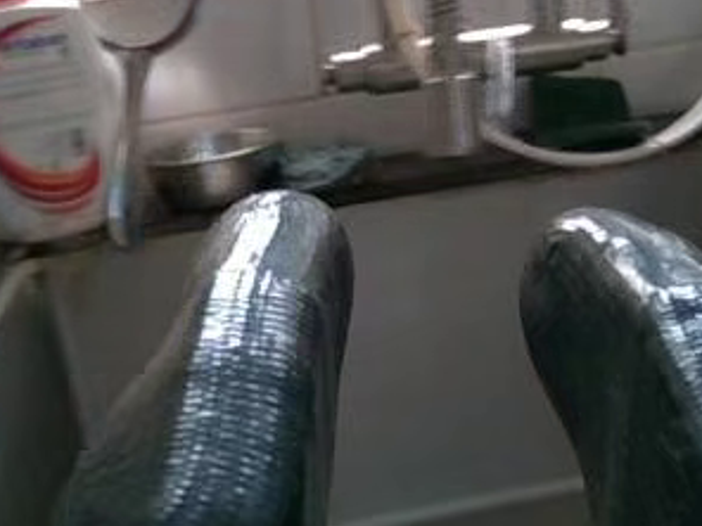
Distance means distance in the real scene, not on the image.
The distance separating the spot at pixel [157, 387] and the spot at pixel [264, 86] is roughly 541 millimetres.
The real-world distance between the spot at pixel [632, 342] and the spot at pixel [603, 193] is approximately 518 millimetres.
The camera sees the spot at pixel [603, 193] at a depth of 574 millimetres.
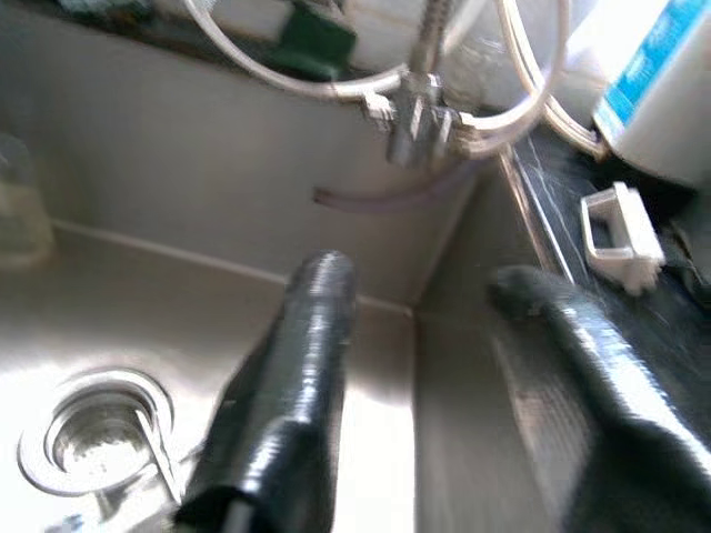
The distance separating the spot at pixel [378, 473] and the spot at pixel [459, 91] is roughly 337 millimetres.
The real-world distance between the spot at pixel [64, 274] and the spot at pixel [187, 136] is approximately 193 millimetres.
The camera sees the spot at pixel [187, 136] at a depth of 401 millimetres.
